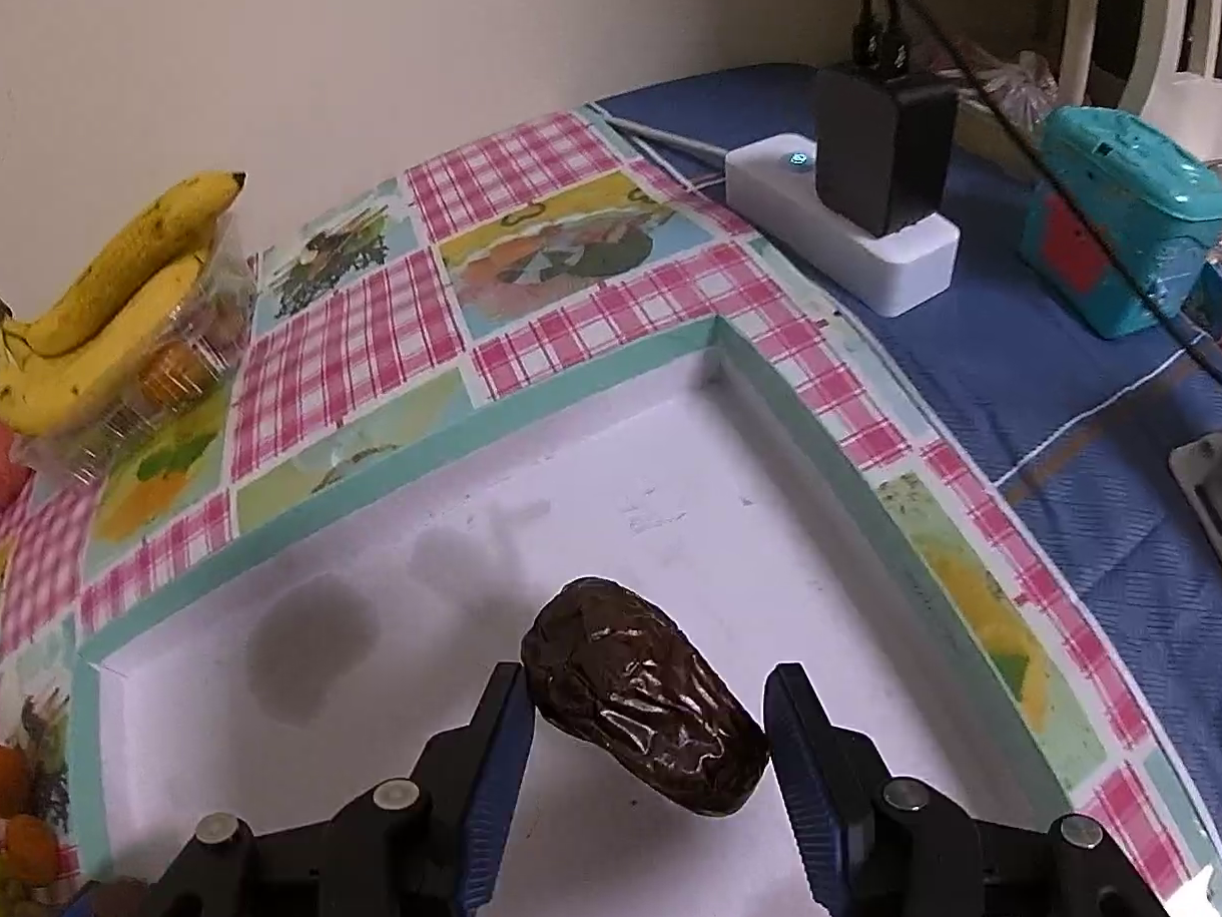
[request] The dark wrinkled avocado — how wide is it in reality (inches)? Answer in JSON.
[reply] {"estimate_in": 1.0}
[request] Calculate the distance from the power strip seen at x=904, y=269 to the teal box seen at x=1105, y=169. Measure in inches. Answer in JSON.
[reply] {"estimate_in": 3.9}
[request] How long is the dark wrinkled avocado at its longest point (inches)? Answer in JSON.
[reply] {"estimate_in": 2.1}
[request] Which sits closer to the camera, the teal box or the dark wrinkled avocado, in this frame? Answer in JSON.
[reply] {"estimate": "dark wrinkled avocado"}
